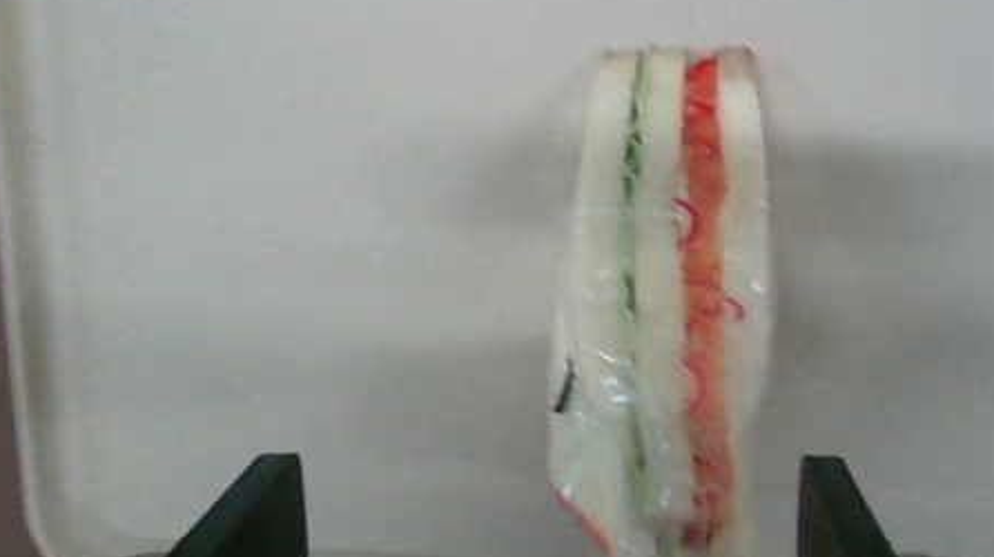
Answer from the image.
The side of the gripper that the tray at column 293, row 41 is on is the left.
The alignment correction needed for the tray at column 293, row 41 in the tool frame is 89 millimetres to the left and 81 millimetres up.
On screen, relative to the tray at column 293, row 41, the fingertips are lower.
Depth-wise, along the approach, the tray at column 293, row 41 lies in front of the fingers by 116 millimetres.
